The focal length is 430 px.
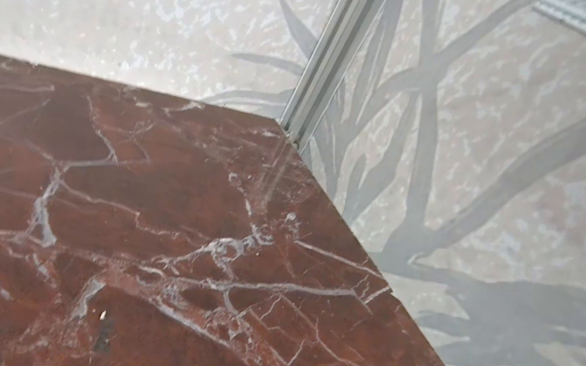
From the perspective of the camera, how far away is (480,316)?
1.286 feet

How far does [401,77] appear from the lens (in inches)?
19.59

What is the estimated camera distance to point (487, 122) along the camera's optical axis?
421 mm

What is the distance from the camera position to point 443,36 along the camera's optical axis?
0.468 m

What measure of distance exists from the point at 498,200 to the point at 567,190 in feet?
0.156

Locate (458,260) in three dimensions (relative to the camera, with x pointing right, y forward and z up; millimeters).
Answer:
(142, 416, -69)

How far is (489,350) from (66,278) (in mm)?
339

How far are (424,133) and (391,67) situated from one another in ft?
0.276

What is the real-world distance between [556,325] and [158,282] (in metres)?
0.294

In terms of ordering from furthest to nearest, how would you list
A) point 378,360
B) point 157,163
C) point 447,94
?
1. point 447,94
2. point 157,163
3. point 378,360

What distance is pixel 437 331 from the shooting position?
416 millimetres

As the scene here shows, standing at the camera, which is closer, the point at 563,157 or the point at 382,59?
the point at 563,157

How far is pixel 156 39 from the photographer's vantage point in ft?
1.528

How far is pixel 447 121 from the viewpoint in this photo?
45.0 centimetres

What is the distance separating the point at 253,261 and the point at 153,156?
124mm

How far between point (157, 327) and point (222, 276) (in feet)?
0.222

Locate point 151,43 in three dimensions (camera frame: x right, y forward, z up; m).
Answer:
(-0.155, 0.466, 0.138)

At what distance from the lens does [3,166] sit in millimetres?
261

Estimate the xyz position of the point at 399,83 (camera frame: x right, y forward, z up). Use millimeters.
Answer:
(102, 498, 91)

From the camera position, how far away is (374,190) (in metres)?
0.501

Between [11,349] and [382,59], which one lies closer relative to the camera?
[11,349]

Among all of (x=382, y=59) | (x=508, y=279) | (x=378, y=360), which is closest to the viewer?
(x=378, y=360)

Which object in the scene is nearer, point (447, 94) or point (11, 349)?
point (11, 349)
